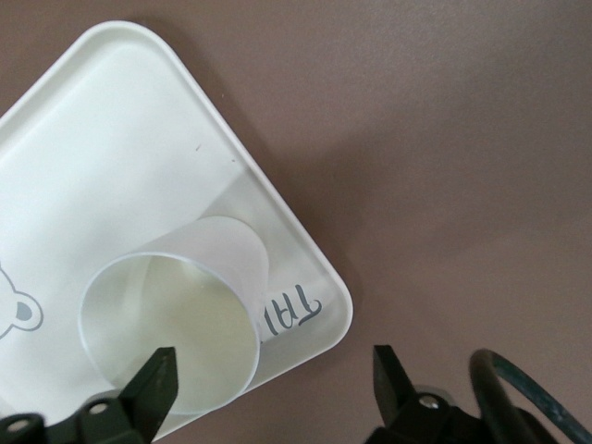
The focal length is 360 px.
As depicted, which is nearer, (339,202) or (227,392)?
(227,392)

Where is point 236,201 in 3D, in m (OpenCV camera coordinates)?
(-0.036, -0.013, 0.210)

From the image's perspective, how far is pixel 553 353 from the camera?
0.223 meters

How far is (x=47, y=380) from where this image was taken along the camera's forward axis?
0.886 ft

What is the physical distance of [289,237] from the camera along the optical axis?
21.3 centimetres

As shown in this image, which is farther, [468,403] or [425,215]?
[468,403]

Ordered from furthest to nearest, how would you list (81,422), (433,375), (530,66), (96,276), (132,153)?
1. (433,375)
2. (132,153)
3. (530,66)
4. (96,276)
5. (81,422)

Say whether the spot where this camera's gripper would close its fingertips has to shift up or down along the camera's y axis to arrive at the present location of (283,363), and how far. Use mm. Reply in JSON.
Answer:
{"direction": "down", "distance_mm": 31}

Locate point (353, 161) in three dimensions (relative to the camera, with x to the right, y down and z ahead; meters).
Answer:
(0.031, -0.035, 0.200)

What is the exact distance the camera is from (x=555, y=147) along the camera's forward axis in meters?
0.187

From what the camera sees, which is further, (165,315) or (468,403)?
(468,403)

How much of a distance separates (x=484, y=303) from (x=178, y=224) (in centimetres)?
19.3

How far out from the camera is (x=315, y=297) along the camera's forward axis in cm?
22.3

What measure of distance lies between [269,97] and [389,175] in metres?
0.079

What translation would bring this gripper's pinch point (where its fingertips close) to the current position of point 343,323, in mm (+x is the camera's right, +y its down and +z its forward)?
(38, 1, 54)

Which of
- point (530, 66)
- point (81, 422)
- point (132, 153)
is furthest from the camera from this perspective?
point (132, 153)

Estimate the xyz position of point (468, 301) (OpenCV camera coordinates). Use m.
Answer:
(0.104, 0.048, 0.218)

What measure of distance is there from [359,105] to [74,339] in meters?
0.251

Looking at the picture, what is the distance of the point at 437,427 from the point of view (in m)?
0.094

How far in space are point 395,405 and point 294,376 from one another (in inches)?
5.67

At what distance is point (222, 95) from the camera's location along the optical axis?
7.70 inches

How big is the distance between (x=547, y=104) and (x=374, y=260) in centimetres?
12.2

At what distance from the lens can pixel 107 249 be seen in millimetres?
229

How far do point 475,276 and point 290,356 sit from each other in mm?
125

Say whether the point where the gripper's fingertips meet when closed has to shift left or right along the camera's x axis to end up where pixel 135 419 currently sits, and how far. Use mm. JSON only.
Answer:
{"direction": "left", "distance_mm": 41}

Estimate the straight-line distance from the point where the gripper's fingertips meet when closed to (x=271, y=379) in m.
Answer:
0.099

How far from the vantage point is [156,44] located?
0.183 metres
